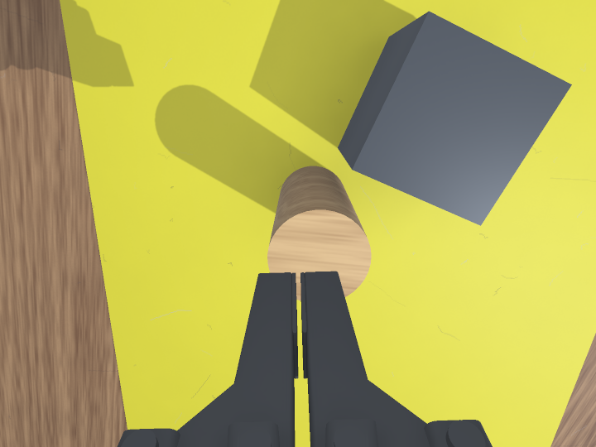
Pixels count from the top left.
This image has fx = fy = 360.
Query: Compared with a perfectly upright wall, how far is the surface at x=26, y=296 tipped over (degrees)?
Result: 90
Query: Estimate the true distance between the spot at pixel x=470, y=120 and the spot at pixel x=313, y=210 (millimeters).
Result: 61
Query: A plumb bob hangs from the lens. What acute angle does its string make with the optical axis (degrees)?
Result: 20
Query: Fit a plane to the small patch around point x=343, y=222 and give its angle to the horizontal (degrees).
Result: 1
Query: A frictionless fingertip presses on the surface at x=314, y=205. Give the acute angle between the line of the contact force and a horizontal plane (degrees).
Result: 0
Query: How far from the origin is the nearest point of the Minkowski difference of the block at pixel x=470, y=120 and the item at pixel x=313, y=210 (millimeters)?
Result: 11
